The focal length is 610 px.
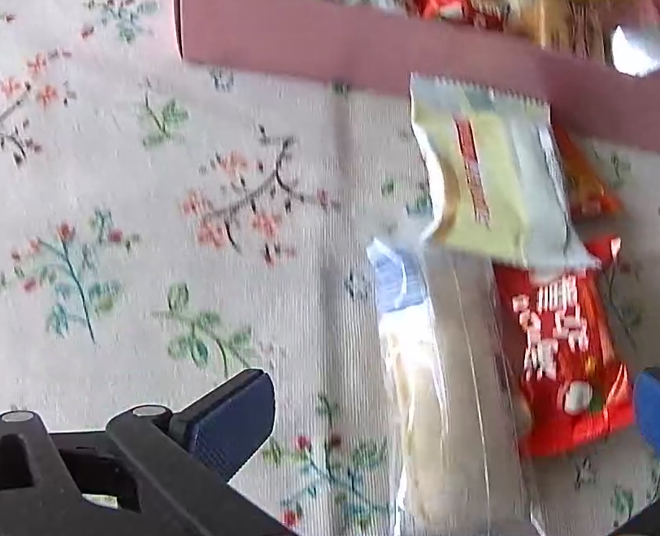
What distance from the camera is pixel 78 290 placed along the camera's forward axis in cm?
19.4

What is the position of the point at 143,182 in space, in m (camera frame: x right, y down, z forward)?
(-0.070, -0.030, 0.215)

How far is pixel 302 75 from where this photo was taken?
0.243 m

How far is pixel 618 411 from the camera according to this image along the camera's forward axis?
0.177 metres

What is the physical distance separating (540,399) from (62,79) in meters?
0.223

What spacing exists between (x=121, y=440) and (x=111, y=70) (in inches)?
7.50

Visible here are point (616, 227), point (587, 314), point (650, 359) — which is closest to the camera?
point (587, 314)

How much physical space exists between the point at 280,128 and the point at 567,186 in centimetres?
11.7

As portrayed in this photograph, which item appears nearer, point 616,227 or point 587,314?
point 587,314

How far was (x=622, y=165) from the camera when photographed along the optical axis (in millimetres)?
254

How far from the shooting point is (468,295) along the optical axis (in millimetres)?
192

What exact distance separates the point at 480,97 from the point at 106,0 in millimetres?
180

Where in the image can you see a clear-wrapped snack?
[449, 398]

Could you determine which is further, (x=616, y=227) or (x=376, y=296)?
(x=616, y=227)

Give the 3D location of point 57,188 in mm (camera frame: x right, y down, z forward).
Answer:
(-103, -27, 209)

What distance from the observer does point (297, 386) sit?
0.189 m

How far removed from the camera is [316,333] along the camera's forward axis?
0.649 feet

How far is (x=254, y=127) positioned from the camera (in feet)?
0.760
